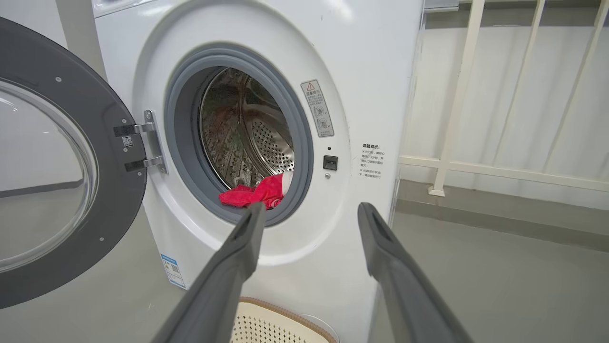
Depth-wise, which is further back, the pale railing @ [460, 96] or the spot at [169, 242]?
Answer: the pale railing @ [460, 96]
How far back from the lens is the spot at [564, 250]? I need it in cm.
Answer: 87.3 cm
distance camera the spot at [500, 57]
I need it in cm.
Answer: 98.8 cm
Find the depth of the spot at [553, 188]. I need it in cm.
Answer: 107.5 cm
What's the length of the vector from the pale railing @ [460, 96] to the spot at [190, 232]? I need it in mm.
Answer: 1140 mm
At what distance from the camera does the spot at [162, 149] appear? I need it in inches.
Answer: 20.3 in
